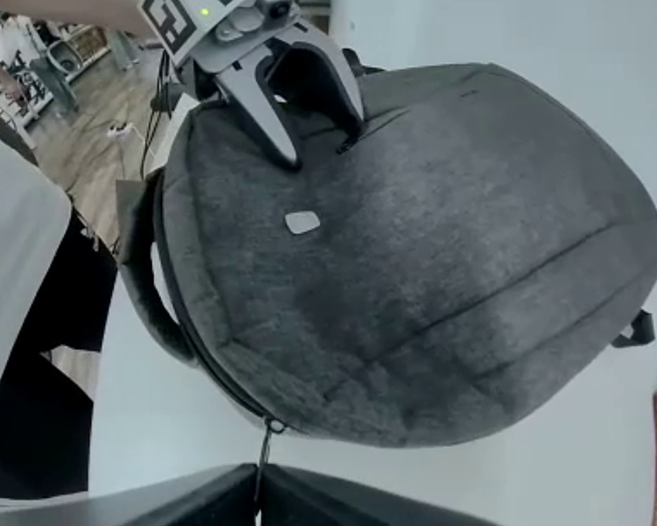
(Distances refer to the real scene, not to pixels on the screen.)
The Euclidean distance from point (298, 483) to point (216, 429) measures 0.091 metres.
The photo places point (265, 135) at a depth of 0.201 metres.
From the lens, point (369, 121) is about 0.246 metres away.
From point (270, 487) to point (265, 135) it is 0.226 metres.
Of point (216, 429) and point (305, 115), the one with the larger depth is point (305, 115).
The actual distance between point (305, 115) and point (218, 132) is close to 0.094 metres.
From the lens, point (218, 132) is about 0.193 metres away.
